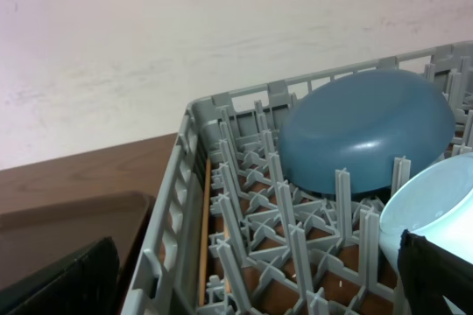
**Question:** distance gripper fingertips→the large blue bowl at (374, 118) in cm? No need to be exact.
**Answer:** 23cm

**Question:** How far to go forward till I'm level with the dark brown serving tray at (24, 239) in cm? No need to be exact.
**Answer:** 24cm

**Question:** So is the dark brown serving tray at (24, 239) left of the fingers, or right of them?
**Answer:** Left

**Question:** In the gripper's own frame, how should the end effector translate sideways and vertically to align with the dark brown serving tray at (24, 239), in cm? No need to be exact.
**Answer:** 32cm left, then 20cm down

